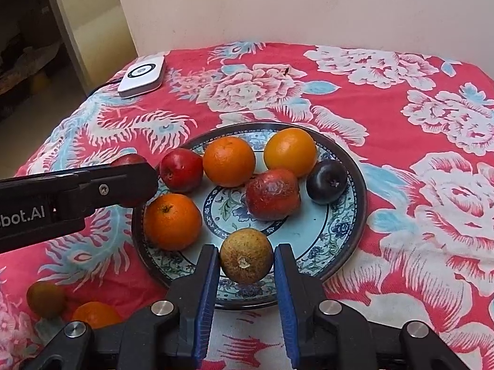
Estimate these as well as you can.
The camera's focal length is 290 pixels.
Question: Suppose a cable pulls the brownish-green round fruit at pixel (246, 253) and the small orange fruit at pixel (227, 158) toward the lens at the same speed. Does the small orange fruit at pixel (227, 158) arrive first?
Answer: No

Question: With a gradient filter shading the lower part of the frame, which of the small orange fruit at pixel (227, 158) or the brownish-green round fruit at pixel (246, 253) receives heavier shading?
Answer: The brownish-green round fruit

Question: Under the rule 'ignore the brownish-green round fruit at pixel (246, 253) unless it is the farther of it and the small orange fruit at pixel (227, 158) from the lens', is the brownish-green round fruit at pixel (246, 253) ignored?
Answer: Yes

